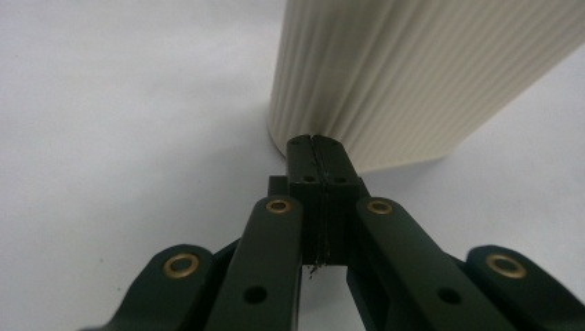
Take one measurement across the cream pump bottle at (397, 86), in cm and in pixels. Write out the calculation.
Actual size ≈ 9.1 cm
Endpoints: (272, 86), (529, 86)
Apparent size = 529 - 272 = 257 px
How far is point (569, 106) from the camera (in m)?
0.181
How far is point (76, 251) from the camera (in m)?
0.102
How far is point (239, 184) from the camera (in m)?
0.123
